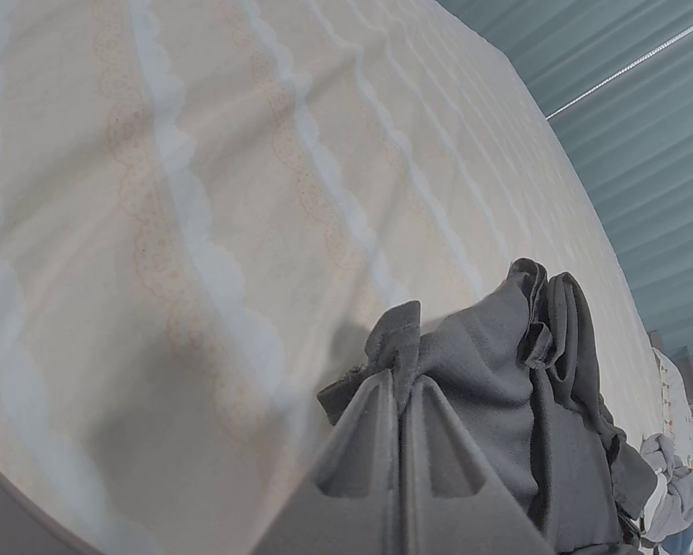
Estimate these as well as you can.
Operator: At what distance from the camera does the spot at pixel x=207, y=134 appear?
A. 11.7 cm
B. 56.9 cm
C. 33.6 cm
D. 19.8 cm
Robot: A
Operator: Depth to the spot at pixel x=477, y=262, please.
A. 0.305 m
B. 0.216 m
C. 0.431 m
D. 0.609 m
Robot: B
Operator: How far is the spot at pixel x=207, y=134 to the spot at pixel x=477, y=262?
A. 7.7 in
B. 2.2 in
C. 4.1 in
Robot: A
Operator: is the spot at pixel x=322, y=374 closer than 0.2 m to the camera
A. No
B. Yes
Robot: B
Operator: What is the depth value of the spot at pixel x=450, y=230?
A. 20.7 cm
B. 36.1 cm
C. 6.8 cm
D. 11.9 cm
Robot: A
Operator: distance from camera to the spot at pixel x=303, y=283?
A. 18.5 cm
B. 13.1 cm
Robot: B
